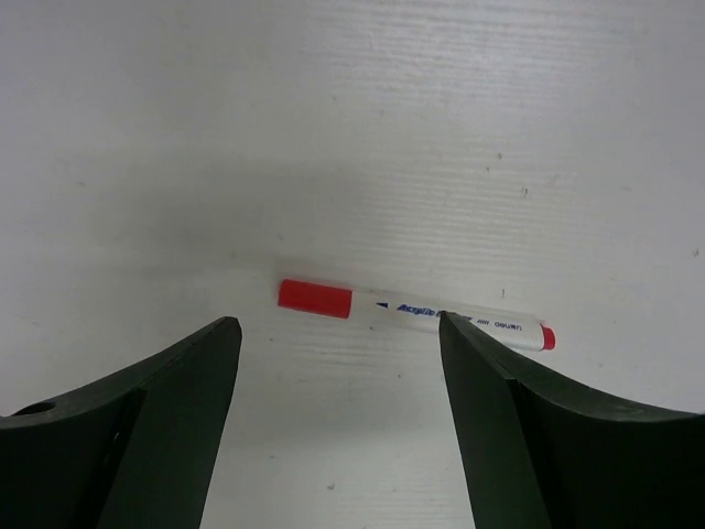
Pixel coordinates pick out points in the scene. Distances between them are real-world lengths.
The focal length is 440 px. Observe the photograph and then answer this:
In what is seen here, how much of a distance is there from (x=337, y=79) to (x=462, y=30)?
5.0cm

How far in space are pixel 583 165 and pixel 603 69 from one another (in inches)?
1.45

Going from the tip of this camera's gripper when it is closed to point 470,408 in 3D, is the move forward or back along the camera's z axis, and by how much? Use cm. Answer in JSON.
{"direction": "back", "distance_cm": 3.8}

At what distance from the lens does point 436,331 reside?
0.198 m

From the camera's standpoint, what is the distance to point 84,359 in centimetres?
19.6

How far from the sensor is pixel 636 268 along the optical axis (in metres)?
0.193

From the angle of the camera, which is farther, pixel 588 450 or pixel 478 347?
pixel 478 347

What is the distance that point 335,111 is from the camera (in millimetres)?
169

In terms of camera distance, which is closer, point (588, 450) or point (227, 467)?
point (588, 450)

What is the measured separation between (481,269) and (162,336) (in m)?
0.145

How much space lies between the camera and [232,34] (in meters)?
0.159

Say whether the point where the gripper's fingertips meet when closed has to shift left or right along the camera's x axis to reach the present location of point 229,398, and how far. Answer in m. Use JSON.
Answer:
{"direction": "left", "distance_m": 0.034}

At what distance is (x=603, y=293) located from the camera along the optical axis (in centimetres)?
19.6

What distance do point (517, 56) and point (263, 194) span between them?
11.2cm

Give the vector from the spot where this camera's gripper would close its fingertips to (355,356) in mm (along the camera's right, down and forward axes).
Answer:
(5, 22, 52)

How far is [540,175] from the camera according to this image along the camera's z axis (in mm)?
179

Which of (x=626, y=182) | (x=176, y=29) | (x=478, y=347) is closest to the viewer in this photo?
(x=478, y=347)

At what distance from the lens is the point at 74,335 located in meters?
0.192

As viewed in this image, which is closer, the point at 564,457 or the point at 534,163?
the point at 564,457

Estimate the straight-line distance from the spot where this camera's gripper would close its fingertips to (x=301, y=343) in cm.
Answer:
5.4

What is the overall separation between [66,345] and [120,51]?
0.127m

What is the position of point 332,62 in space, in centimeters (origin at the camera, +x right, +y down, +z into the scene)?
(-0.9, -7.7, 16.3)

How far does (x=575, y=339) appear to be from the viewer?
203 mm

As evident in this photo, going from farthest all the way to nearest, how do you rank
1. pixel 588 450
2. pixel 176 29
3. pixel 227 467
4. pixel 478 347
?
pixel 227 467
pixel 176 29
pixel 478 347
pixel 588 450

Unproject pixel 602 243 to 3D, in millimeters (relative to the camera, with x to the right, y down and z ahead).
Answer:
(108, -11, 189)

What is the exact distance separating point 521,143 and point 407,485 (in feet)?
0.574

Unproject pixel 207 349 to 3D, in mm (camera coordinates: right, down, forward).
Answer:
(-40, 22, 117)
